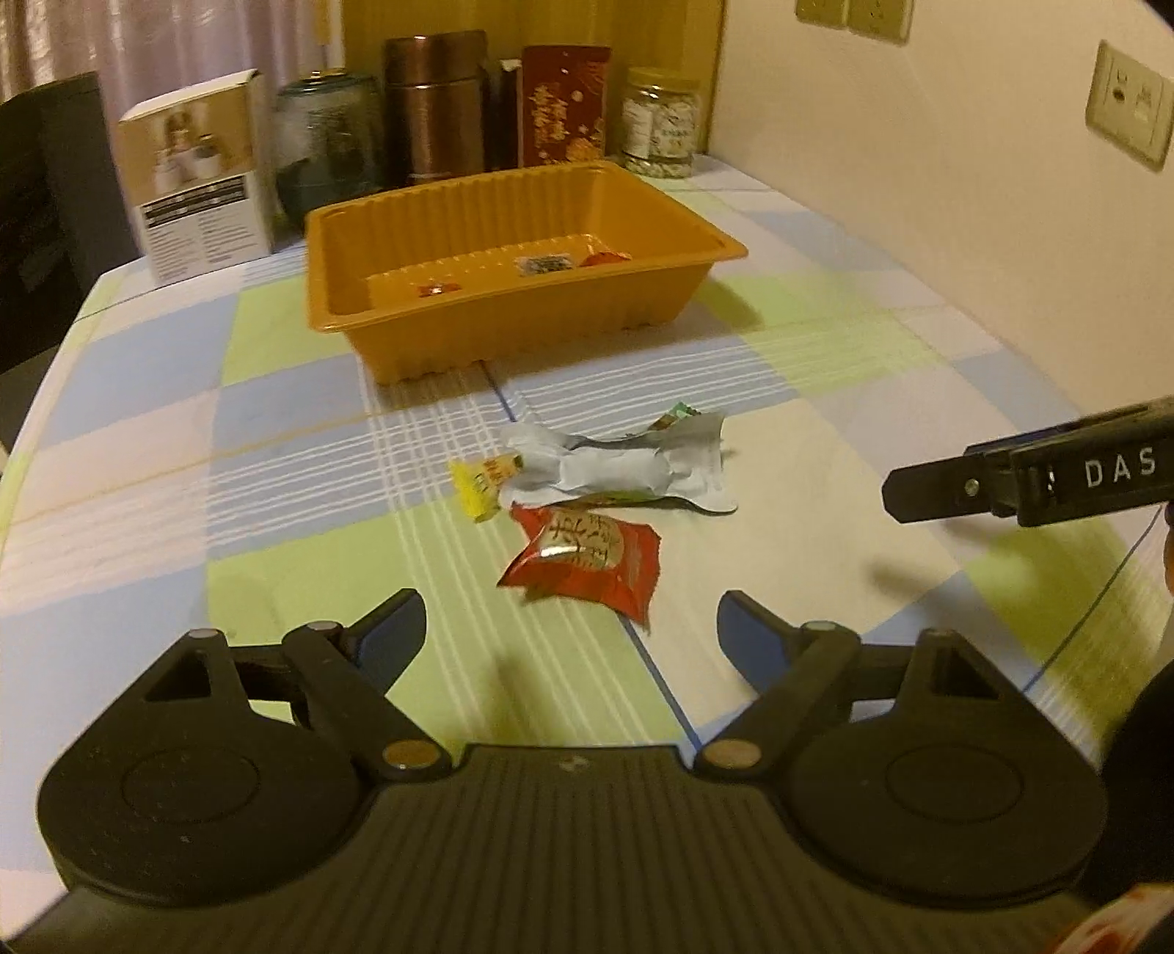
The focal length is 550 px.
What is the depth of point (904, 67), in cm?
37.2
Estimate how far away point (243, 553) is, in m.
0.225
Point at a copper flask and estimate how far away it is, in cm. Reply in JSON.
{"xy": [437, 103], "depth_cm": 44.5}
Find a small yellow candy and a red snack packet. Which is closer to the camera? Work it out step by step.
Small yellow candy: pixel (489, 478), depth ≈ 25.2 cm
Red snack packet: pixel (584, 562), depth ≈ 20.7 cm
Depths: 20.7 < 25.2
Answer: red snack packet
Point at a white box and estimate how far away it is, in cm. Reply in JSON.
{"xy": [199, 177], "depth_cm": 35.8}
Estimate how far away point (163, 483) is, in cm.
24.8
